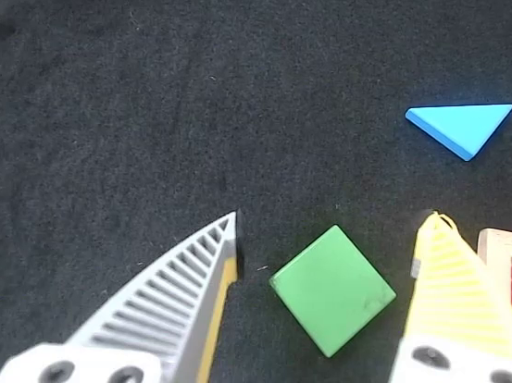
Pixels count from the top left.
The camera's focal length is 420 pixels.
Do you know how wide the green square at (333,289) is? (Unit: meters) Digits only.
Answer:
0.036
Please tell me the depth of the black cloth at (115,79) as seen from the camera. (Unit: meters) Digits only.
Answer:
0.207
Estimate how far from the lens the green square at (333,289) is. (Unit: meters) Digits only.
Answer:
0.161
Quick check: how far is the green square at (333,289) from the black cloth at (115,79)? (Unit: meters) Digits only.
Answer:
0.141
